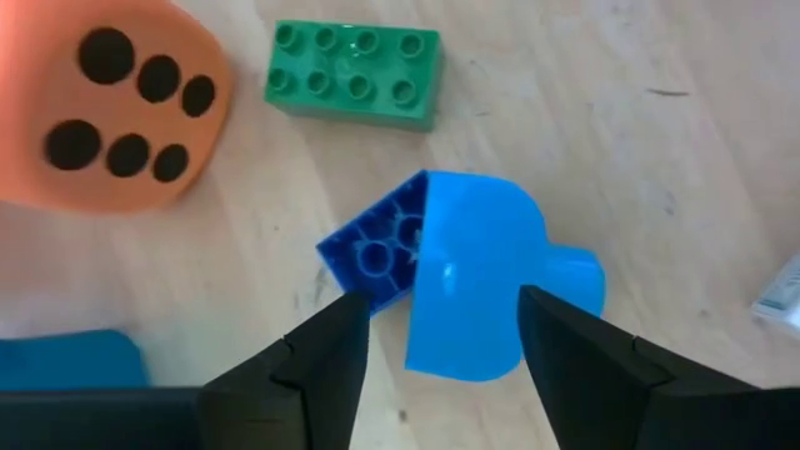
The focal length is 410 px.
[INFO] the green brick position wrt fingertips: 2.8 centimetres to the left, 5.8 centimetres up, 5.7 centimetres forward.
